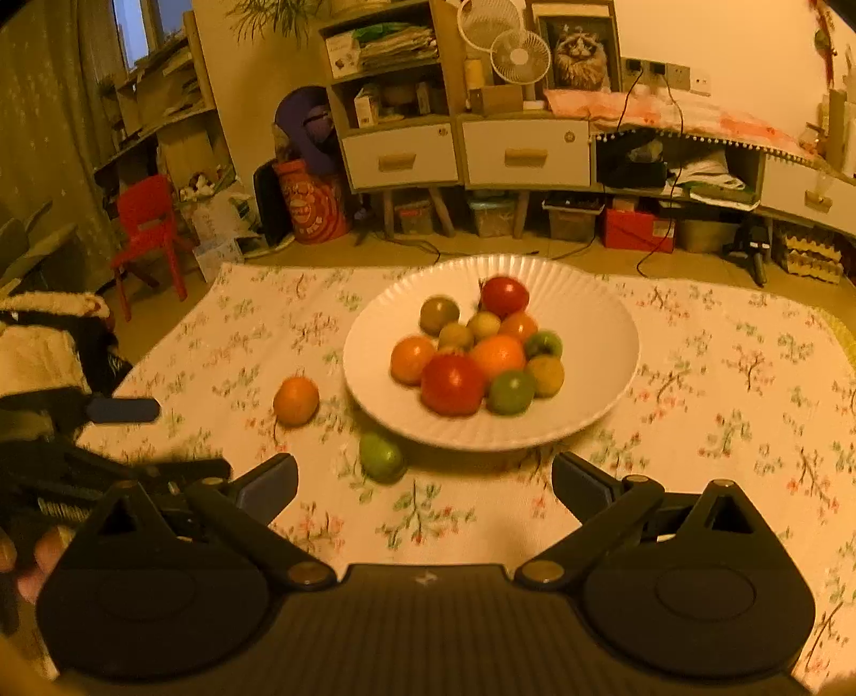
Input: From the viewpoint of someone facing the lens, which side is the orange fruit located at [295, 402] on when compared to the red tomato located at [453, 380], left or right?
A) right
B) left
Output: A
Input: Suppose the orange fruit located at [295, 402] leans over sideways onto the green fruit located at [512, 390]. Which side of the orange fruit located at [295, 402] should be propped, right or left, camera's view?
A) right
B) left
Output: A
